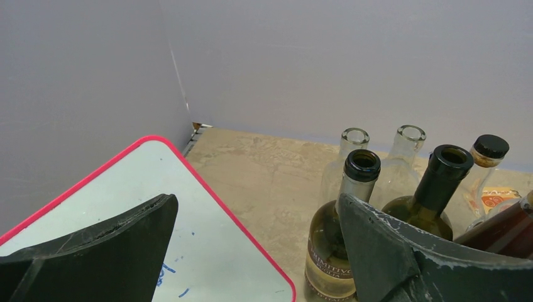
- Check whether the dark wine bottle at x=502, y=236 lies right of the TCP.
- yes
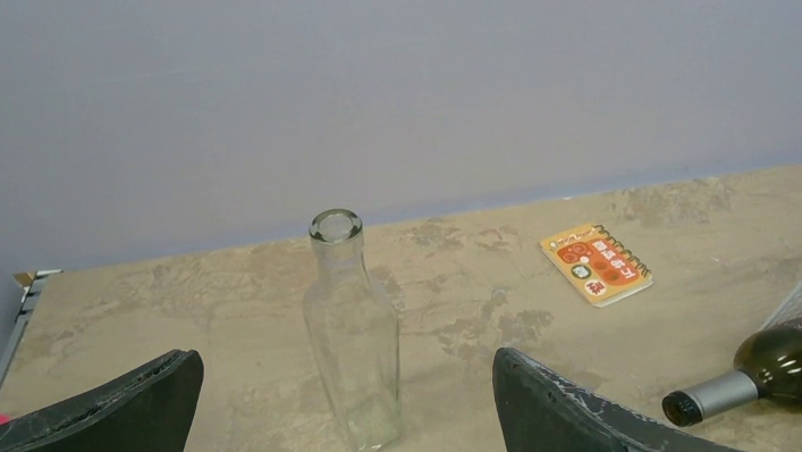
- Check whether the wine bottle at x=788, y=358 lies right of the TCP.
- yes
